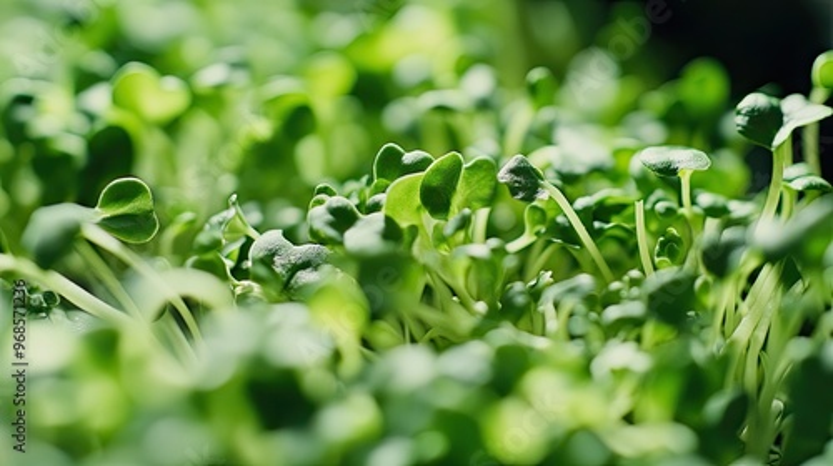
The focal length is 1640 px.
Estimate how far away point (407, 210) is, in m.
0.237
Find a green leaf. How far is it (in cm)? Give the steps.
Pixel: (285, 262)
Edge pixels: (249, 257), (324, 263)
Span in pixels = sqrt((324 - 249)^2 + (263 - 257)^2) = 75 px
Actual span: about 1.1 cm
Depth = focal length * actual span / span in pixels = 1640 * 1.1 / 75 = 24.1 cm
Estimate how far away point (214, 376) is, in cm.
19.3
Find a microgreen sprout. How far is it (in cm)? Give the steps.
Pixel: (540, 188)
Edge pixels: (508, 162), (612, 280)
Span in pixels = sqrt((612 - 508)^2 + (280 - 162)^2) = 157 px
Actual span: about 2.3 cm
Depth = focal length * actual span / span in pixels = 1640 * 2.3 / 157 = 24.0 cm
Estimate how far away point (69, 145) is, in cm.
28.5
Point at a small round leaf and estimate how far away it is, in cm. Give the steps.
Pixel: (673, 160)
Edge pixels: (637, 155), (710, 160)
Span in pixels = sqrt((710 - 637)^2 + (160 - 155)^2) = 73 px
Actual span: about 1.1 cm
Depth = focal length * actual span / span in pixels = 1640 * 1.1 / 73 = 24.7 cm
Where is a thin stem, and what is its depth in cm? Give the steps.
Pixel: (142, 270)
Edge pixels: (85, 225), (200, 333)
Span in pixels = sqrt((200 - 85)^2 + (333 - 225)^2) = 158 px
Actual span: about 2.2 cm
Depth = focal length * actual span / span in pixels = 1640 * 2.2 / 158 = 22.8 cm
